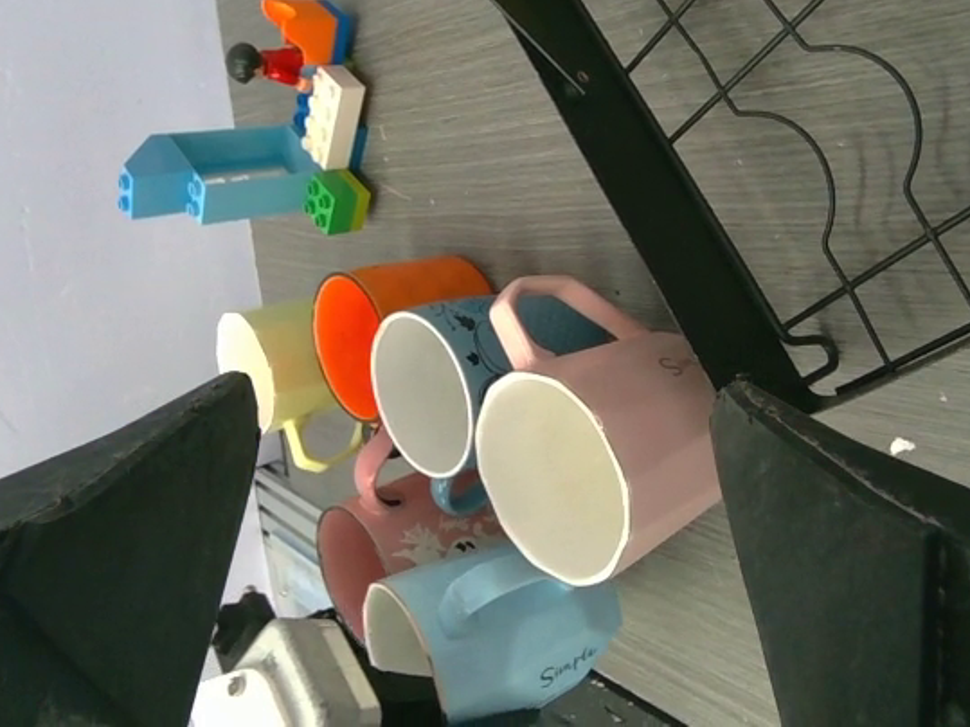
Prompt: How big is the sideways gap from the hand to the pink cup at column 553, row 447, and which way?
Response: Right by 2.5 cm

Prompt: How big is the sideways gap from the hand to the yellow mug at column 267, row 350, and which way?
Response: Left by 13.9 cm

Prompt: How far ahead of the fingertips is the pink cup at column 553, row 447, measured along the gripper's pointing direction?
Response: 7.2 cm

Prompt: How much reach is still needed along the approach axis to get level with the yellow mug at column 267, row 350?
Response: 20.5 cm

